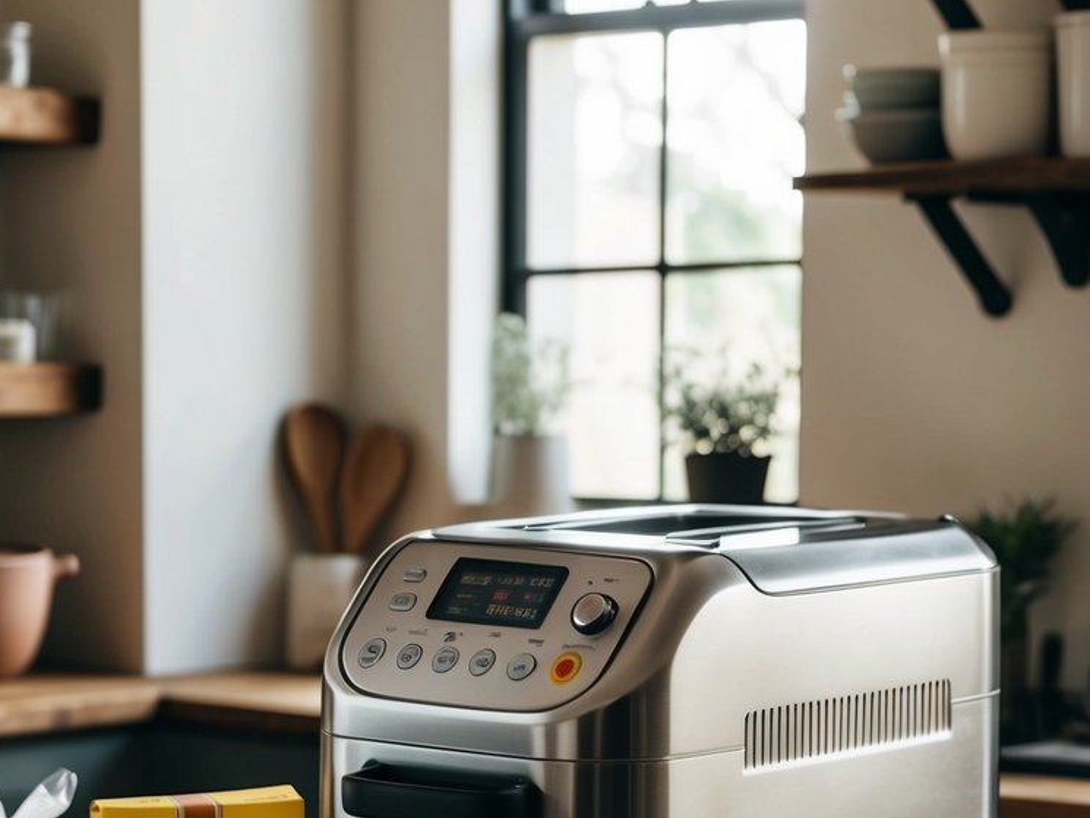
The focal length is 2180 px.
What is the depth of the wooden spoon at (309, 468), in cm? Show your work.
Edges: (325, 404), (315, 552)
Actual size across the view ≈ 25.5 cm
Size in the image = √((325 − 315)² + (552 − 404)²) = 148 px
Distance = focal length × actual size / size in the image = 2180 × 25.5 / 148 = 375.6 cm
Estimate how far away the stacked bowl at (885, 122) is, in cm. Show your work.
Edges: (837, 116), (941, 116)
Actual size across the view ≈ 13.2 cm
Size in the image = 941 − 837 = 104 px
Distance = focal length × actual size / size in the image = 2180 × 13.2 / 104 = 276.7 cm
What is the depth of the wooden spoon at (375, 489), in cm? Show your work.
Edges: (385, 423), (357, 555)
Actual size across the view ≈ 23.2 cm
Size in the image = √((385 − 357)² + (555 − 423)²) = 135 px
Distance = focal length × actual size / size in the image = 2180 × 23.2 / 135 = 374.6 cm
